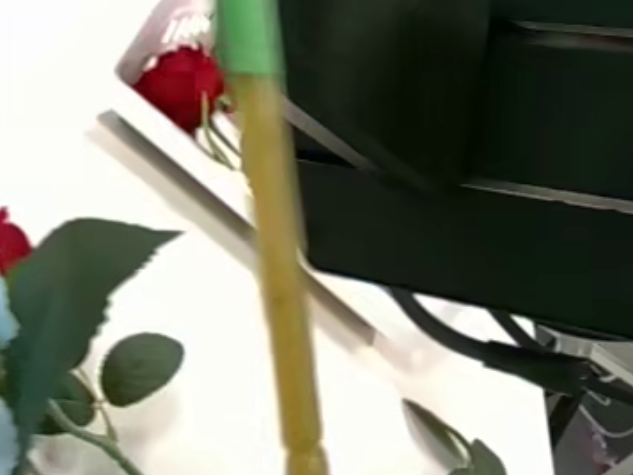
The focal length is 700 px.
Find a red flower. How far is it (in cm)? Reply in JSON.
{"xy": [181, 85], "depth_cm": 56.2}
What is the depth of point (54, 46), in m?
0.61
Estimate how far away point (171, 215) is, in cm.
54.5
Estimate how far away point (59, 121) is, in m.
0.53
